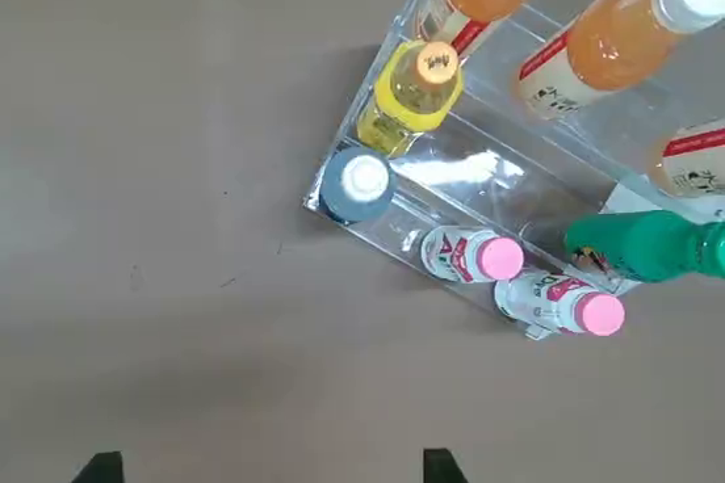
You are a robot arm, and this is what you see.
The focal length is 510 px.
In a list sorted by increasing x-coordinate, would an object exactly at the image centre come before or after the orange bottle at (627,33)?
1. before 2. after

1. before

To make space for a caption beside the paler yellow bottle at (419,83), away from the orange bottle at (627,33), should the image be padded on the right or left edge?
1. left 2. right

1. left

